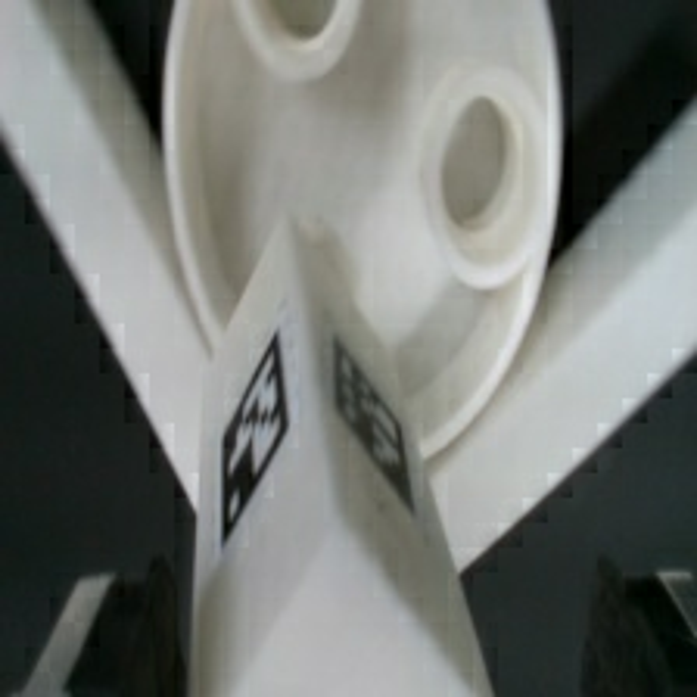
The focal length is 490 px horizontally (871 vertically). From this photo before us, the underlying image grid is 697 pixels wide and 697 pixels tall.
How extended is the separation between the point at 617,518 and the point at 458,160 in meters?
0.097

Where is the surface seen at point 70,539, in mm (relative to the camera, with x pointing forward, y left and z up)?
(176, 101, -40)

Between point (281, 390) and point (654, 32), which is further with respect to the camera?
point (654, 32)

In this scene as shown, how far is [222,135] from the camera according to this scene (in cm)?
14.3

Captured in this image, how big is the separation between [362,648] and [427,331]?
0.307 ft

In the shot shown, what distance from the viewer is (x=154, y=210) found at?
13.1 centimetres

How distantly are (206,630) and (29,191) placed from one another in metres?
0.119

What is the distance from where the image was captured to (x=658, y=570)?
0.182m

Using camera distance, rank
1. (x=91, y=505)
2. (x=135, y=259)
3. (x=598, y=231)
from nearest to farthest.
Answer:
(x=135, y=259) → (x=598, y=231) → (x=91, y=505)

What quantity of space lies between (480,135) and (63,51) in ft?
0.363

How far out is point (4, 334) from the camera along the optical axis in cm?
16.2

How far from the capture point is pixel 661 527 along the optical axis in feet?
0.586

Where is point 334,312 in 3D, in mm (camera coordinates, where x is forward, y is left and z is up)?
(105, 4, 4)

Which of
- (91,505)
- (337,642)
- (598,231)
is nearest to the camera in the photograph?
(337,642)

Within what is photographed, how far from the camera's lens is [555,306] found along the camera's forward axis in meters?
0.146

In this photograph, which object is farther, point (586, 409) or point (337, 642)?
point (586, 409)

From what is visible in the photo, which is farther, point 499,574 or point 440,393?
point 499,574

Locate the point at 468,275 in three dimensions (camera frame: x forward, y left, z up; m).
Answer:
(0.134, -0.031, 0.010)

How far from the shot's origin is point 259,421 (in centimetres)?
8.0

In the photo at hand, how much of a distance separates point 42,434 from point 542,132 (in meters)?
0.167

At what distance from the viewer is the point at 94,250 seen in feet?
0.423

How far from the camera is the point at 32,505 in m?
0.173
